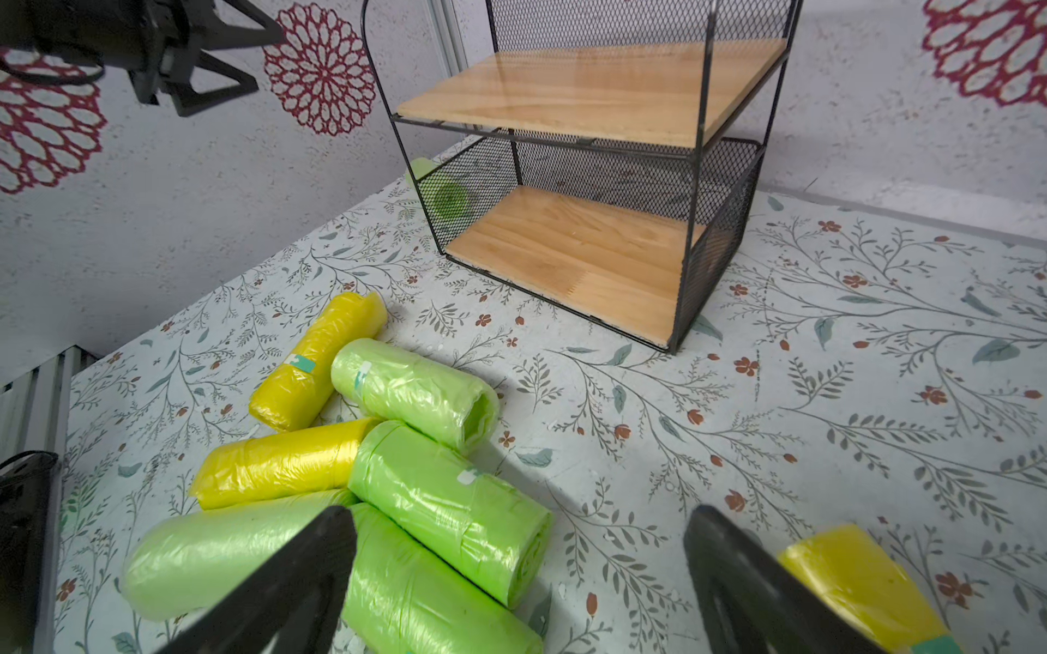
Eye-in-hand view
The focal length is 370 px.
How long is the light green roll seen at <405, 387> from one end to the other? Roughly is fine. Answer in a sentence.
The overall length of the light green roll seen at <405, 387> works out to 0.15 metres.
Work out how far the light green roll seen at <405, 387> is from the camera's viewpoint. Roughly is fine. Answer in a sentence.
Along the camera's viewing axis, the light green roll seen at <405, 387> is 0.28 metres out.
